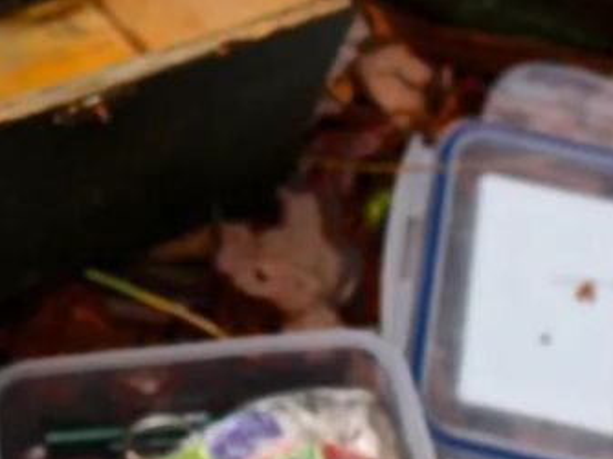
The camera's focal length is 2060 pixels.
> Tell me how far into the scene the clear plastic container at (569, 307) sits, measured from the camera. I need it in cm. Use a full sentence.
From where the picture was taken, the clear plastic container at (569, 307) is about 82.4 centimeters away.
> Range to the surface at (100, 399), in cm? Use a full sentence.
The camera sees the surface at (100, 399) at a depth of 79.0 centimeters.
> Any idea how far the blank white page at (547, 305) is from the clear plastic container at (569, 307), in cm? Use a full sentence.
The clear plastic container at (569, 307) lies at a distance from the blank white page at (547, 305) of about 0.9 centimeters.
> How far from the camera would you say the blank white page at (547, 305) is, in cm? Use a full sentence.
The estimated depth of the blank white page at (547, 305) from the camera is 82.5 centimeters.
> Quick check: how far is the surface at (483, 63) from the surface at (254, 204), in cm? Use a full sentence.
The distance separating the surface at (483, 63) and the surface at (254, 204) is roughly 12.9 centimeters.
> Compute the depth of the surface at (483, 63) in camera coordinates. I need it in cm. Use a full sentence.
The surface at (483, 63) appears at a camera distance of 88.3 centimeters.
